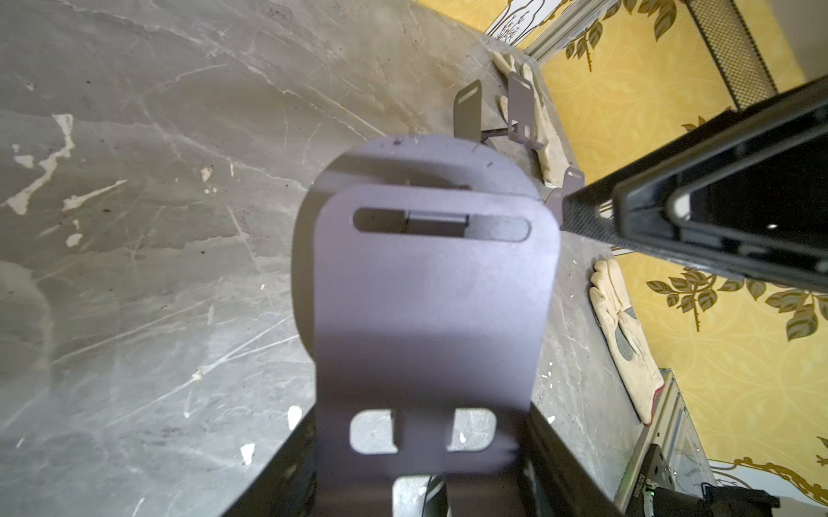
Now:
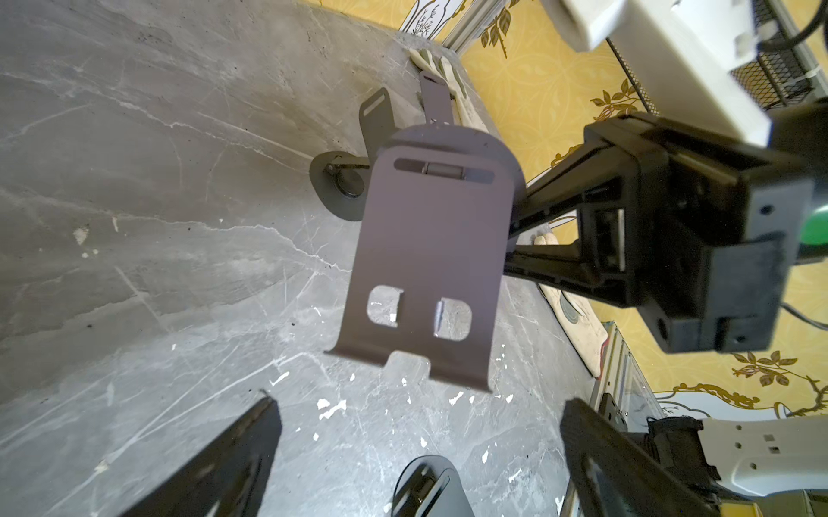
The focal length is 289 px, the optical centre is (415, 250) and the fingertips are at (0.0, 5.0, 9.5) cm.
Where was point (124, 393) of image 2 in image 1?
[221, 317]
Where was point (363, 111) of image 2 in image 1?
[458, 99]
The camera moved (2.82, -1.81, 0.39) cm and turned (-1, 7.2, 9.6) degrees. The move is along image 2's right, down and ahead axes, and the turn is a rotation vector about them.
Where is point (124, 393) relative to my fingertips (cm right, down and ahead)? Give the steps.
Same point in image 1: (221, 317)
Lens distortion: small
Corrected for the turn = (221, 317) rotated by (1, -7.2, -9.6) degrees = (180, 355)
Disparity in x = 180 - 124 = 56 px
Pixels from centre = 180 - 415 = -235 px
Depth = (focal length × move right - pixels from centre × move ahead) / disparity = (289 × 2.82 - (-235) × 0.39) / 56 = (814.98 - (-91.65)) / 56 = 906.63 / 56 = 16.2 cm
Right of the camera ≈ -16.3 cm
Down from the camera ≈ 7.5 cm
From the fingertips = (right, down, depth) - fingertips = (-16.3, 7.5, 16.2) - (0.0, 5.0, 9.5) = (-16.3, 2.5, 6.7) cm
Is that point where the fingertips would close? no
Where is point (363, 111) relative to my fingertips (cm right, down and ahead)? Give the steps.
Same point in image 1: (458, 99)
Lens distortion: small, but non-square pixels can throw off triangulation
Depth by eye ≈ 23.8 cm
Right of the camera ≈ -4.3 cm
Down from the camera ≈ -10.8 cm
From the fingertips = (right, down, depth) - fingertips = (-4.3, -10.8, 23.8) - (0.0, 5.0, 9.5) = (-4.3, -15.8, 14.3) cm
Is that point where the fingertips would close? no
